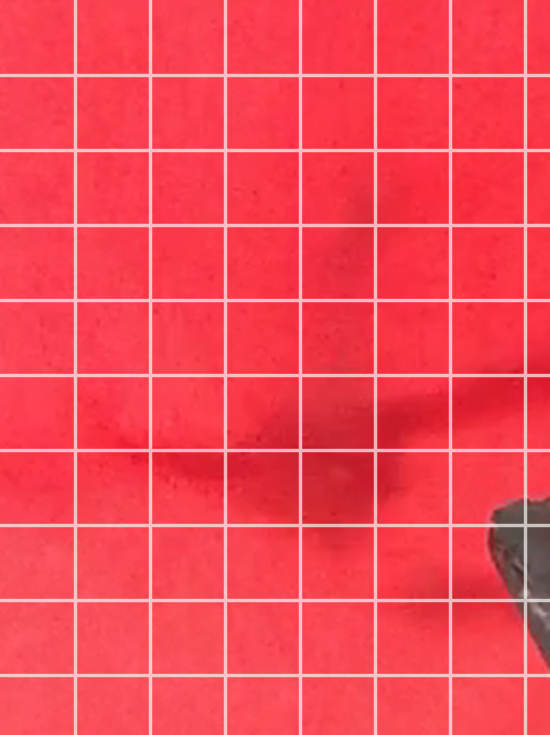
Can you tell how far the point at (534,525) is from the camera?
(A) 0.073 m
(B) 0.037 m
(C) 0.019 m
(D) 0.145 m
D
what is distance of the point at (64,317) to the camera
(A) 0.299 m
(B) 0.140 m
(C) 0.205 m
C
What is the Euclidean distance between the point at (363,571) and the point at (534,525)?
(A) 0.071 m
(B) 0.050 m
A
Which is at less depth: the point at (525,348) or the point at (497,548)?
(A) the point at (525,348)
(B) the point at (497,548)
B
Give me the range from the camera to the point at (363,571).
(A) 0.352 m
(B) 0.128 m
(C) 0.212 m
C
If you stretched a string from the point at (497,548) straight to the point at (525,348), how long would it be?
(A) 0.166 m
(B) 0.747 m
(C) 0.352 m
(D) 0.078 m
D
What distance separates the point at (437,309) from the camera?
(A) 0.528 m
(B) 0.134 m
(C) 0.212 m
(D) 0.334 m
C
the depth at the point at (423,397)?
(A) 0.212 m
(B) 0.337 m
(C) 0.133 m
A
